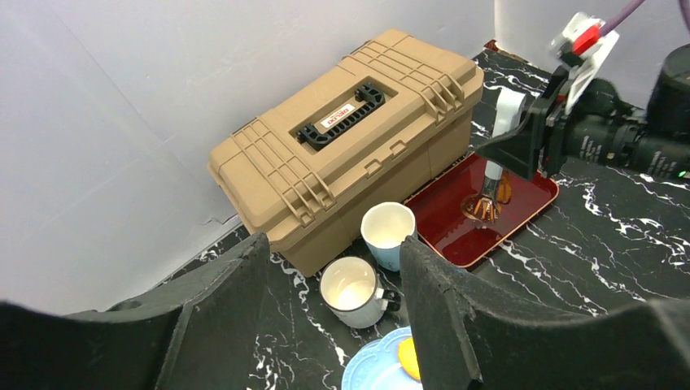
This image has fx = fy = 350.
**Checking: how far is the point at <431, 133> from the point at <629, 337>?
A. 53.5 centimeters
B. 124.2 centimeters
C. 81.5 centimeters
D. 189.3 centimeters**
A

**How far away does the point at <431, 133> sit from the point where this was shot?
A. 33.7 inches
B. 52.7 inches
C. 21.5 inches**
C

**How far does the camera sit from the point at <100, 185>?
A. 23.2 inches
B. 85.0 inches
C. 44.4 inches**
A

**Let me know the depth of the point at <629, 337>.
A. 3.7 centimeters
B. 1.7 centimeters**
A

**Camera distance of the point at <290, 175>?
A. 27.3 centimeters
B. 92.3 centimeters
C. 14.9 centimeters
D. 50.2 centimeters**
D

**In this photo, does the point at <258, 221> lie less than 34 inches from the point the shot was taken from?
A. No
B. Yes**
B

